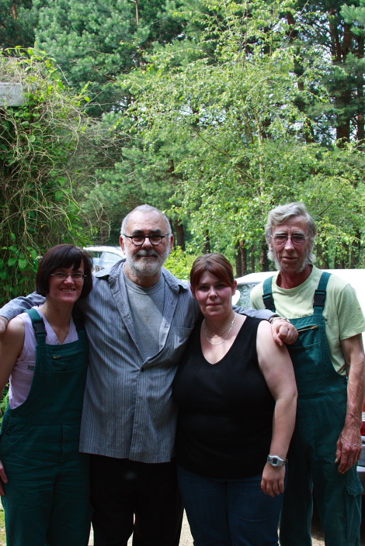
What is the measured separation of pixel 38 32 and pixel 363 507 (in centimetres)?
1760

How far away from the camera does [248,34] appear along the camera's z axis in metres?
11.1

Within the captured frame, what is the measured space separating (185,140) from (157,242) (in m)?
10.4

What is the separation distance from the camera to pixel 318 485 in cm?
274

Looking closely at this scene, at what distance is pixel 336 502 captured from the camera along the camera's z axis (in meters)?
2.70

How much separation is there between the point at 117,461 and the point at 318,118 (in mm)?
15058

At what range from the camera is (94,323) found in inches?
111

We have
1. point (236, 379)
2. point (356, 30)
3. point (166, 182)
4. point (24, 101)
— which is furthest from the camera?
point (166, 182)

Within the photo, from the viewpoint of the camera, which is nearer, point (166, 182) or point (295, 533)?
point (295, 533)

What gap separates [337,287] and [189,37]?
16614 millimetres

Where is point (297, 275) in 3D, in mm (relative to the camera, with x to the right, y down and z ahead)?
(537, 14, 2881)

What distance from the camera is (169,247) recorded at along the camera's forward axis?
2990 mm

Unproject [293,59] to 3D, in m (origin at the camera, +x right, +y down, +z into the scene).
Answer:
(1.90, -3.67, 10.74)

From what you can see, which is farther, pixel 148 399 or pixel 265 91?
pixel 265 91

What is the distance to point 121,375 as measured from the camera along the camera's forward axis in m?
2.72

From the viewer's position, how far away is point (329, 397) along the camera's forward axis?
271 centimetres

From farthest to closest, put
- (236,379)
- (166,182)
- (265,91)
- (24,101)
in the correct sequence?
1. (166,182)
2. (265,91)
3. (24,101)
4. (236,379)

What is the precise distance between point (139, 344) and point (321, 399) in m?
0.85

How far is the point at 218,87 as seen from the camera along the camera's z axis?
10.6 meters

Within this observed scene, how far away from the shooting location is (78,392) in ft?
9.03

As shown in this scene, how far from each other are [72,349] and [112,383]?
0.78 feet

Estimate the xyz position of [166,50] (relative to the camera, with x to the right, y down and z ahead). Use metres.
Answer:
(-0.39, -5.43, 15.17)

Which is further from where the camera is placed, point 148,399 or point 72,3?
point 72,3
